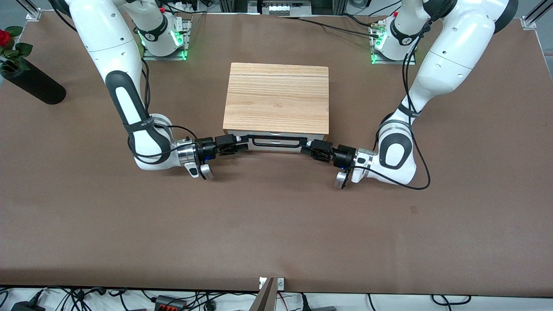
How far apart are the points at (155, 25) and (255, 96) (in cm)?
55.0
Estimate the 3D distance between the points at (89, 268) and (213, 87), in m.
0.823
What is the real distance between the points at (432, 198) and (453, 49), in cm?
61.3
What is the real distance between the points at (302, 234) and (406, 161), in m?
0.444
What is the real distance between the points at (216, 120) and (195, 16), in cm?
56.5
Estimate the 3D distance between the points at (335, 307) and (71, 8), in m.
1.107
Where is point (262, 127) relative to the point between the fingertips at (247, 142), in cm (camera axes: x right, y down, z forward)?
5.4, -4.8, -2.8
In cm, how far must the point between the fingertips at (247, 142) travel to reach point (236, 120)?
8.2
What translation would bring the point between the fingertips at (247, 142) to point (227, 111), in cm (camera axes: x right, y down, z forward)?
-6.4, -10.5, -1.1
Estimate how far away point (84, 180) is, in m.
1.086
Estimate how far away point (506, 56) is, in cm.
127.4
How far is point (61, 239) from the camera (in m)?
1.015
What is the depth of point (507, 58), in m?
1.268
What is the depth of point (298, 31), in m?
1.304
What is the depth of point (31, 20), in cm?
134.4
